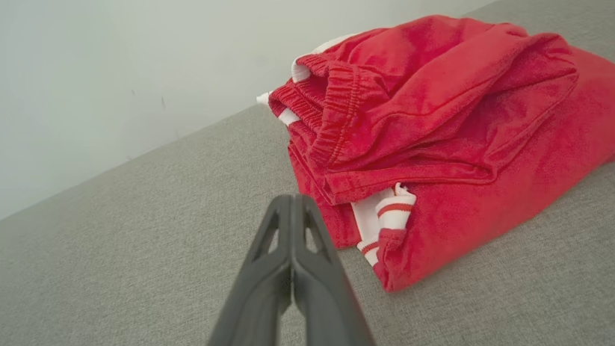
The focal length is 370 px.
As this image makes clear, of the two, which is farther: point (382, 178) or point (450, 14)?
point (450, 14)

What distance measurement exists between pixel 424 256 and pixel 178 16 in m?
0.490

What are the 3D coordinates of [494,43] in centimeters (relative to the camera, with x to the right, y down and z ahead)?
(9.9, -6.8, 19.3)

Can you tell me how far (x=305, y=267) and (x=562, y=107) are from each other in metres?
0.183

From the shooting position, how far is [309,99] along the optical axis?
257 mm

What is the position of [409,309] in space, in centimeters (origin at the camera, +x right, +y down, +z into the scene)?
(5.1, 6.8, 18.4)

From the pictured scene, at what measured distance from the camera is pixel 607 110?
18.6cm

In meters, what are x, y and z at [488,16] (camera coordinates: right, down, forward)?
(0.192, -0.167, 0.388)

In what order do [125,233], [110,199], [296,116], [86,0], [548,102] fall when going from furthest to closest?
[86,0] → [110,199] → [125,233] → [296,116] → [548,102]

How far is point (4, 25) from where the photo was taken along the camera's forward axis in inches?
19.52

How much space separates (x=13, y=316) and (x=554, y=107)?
0.408 meters

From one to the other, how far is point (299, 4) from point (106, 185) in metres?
0.353

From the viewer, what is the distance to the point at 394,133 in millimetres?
193

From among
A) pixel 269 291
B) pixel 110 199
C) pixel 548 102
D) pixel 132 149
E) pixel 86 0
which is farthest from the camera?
pixel 132 149

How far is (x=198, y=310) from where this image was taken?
0.225 m

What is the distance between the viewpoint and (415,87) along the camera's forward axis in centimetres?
19.9

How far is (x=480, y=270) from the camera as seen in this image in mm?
182

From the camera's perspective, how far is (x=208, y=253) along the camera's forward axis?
254mm

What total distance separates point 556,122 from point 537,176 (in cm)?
3.1

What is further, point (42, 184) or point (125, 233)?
point (42, 184)

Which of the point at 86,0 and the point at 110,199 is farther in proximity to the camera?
the point at 86,0

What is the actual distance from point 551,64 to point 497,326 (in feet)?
0.430

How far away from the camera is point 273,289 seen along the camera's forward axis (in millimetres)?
75
